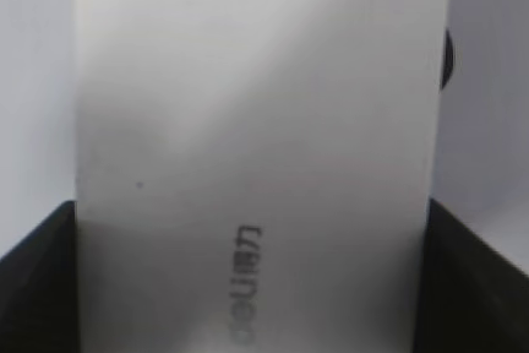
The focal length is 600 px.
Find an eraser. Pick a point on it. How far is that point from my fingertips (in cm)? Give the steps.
Where the fingertips would meet: at (244, 237), depth: about 12.1 cm
Eraser: at (254, 121), depth: about 9.9 cm
Forward = object depth - fingertip depth = 9.9 - 12.1 = -2.2 cm
Right of the fingertips: about 0.2 cm
Down from the fingertips: about -2.4 cm
Total distance = sqrt(forward^2 + right^2 + down^2) = sqrt((-2.2)^2 + 0.2^2 + (-2.4)^2) = 3.3 cm
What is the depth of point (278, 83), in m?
0.10
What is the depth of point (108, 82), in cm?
10.0
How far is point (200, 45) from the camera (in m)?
0.10
